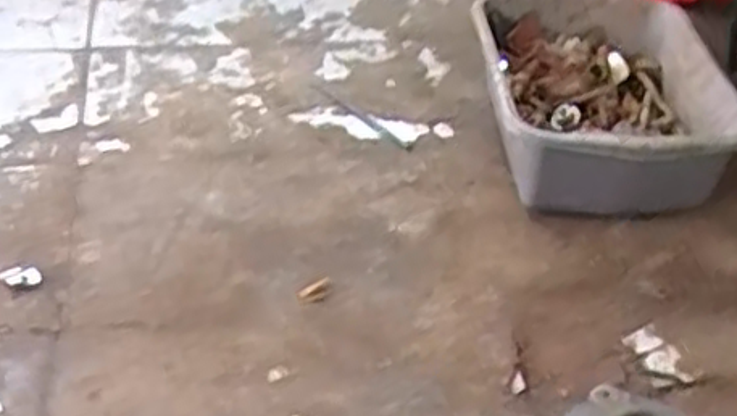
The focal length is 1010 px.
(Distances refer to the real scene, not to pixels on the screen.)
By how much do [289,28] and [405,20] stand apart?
0.149 meters

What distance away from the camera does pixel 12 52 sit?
46.20 inches

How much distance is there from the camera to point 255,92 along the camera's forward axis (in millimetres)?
1153

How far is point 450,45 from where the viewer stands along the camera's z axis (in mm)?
1230

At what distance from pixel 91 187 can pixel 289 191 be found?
19.6 cm

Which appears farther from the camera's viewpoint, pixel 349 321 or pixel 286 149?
pixel 286 149

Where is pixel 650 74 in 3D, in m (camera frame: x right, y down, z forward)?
(0.310, -0.146, 1.097)

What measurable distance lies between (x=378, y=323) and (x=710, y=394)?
0.961ft

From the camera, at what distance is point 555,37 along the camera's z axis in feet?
3.632

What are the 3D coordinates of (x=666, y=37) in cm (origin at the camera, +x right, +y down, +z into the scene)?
(32.2, -18.4, 107.5)

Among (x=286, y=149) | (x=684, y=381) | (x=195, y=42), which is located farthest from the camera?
(x=195, y=42)

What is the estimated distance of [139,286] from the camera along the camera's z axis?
3.013 ft

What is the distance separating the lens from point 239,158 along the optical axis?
1.072 metres

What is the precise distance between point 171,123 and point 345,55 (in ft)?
0.764

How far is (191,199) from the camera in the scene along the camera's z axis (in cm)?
102.0

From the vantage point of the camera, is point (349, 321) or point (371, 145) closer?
point (349, 321)

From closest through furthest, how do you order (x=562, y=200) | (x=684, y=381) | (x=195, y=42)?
(x=684, y=381), (x=562, y=200), (x=195, y=42)

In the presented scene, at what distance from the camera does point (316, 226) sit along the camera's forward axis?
0.994m

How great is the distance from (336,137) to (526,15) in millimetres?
251

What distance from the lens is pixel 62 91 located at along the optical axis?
3.693ft

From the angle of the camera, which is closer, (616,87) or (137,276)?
(137,276)

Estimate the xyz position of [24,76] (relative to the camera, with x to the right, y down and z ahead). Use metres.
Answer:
(-0.380, -0.146, 1.136)

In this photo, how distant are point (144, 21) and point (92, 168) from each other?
0.879 feet
